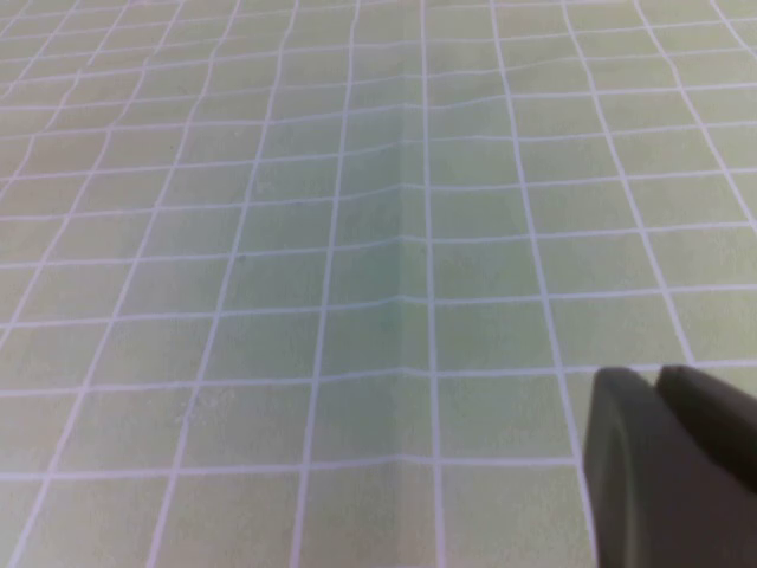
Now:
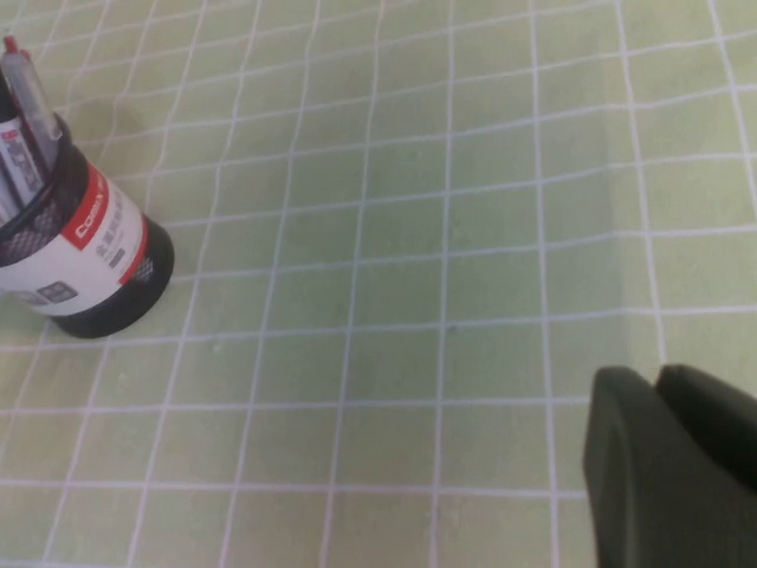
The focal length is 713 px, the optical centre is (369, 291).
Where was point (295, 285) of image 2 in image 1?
[89, 225]
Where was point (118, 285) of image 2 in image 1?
out of view
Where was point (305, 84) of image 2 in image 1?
[139, 84]
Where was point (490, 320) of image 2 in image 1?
[279, 249]
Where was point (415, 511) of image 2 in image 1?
[171, 403]
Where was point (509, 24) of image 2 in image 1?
[332, 53]
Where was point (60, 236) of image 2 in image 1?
out of view
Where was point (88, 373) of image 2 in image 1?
out of view
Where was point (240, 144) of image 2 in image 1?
[63, 123]
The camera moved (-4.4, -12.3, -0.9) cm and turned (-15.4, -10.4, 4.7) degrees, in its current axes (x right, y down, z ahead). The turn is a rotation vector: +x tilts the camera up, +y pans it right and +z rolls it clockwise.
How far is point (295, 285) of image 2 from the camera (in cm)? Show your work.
Same point in image 1: (89, 225)
Lens distortion: small
Without the rotation = (89, 225) rotated by (15.4, 10.4, -4.7) degrees = (207, 50)
Shift in y = 50 − 285 = -235 px
Pixels from centre = 50 − 291 = -241 px
Depth = (focal length × move down − pixels from centre × move ahead) ÷ shift = (713 × (-12.3) − (-241) × (-0.9)) ÷ (-235) = (-8769.9 − 216.9) ÷ (-235) = -8986.8 ÷ (-235) = 38.2 cm
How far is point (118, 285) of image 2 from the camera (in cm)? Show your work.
Same point in image 1: out of view, so can't triangulate
Depth ≈ 38.0 cm
